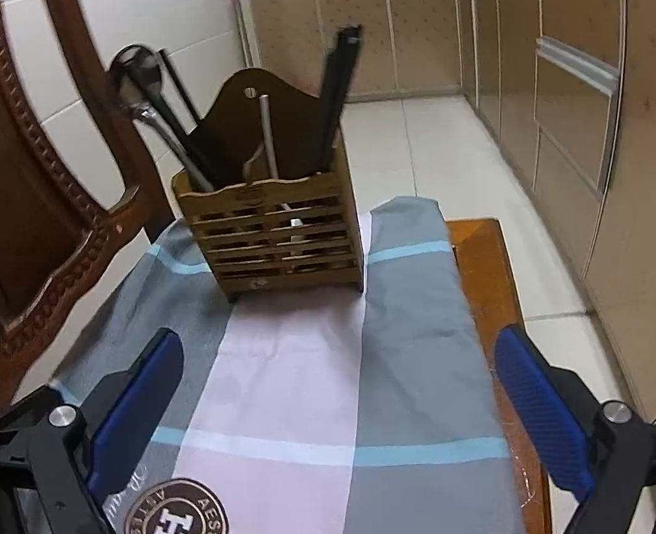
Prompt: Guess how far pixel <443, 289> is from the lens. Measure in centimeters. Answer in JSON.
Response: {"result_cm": 33.5}

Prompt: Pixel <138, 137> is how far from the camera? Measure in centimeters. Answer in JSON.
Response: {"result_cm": 42.6}

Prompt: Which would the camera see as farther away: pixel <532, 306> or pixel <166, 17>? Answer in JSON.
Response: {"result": "pixel <166, 17>"}

